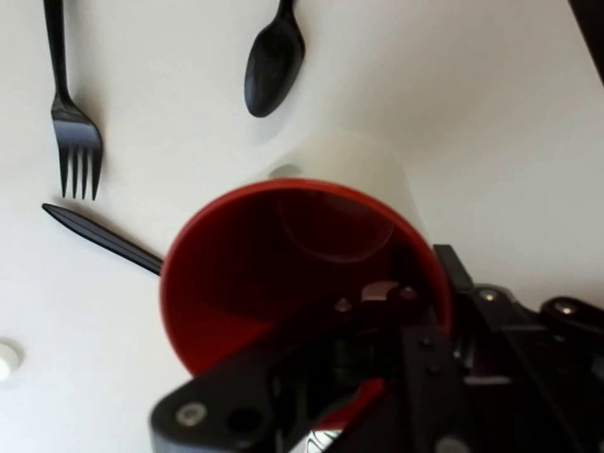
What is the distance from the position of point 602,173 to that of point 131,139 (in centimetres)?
26.8

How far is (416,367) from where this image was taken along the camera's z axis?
9.0 centimetres

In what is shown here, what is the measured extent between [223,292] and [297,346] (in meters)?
0.08

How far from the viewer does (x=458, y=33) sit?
9.02 inches

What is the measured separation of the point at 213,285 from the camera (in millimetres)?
171

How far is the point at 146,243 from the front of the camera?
29.5cm

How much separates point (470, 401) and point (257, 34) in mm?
210

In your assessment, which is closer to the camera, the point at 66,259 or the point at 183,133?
the point at 183,133

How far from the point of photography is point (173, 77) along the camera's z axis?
0.25 meters

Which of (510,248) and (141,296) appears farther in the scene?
(141,296)

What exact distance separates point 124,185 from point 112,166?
13 mm

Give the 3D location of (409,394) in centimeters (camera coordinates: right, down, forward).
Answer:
(1.9, 3.0, 8.2)

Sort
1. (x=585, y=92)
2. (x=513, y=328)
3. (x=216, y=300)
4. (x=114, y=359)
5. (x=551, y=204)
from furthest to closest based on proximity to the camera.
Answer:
(x=114, y=359) → (x=551, y=204) → (x=585, y=92) → (x=216, y=300) → (x=513, y=328)

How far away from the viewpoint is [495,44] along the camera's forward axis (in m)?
0.23

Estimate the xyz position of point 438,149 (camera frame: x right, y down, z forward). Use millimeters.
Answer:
(77, -43, 255)

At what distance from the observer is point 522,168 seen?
256 millimetres

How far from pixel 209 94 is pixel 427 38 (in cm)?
11.8

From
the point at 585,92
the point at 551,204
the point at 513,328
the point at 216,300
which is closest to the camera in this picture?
the point at 513,328

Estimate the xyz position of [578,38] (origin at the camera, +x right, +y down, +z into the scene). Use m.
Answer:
(0.140, -0.096, 0.225)

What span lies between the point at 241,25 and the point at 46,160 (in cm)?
13.8

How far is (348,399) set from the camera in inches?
4.89

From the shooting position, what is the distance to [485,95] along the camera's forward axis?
241mm

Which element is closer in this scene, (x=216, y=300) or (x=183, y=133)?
(x=216, y=300)
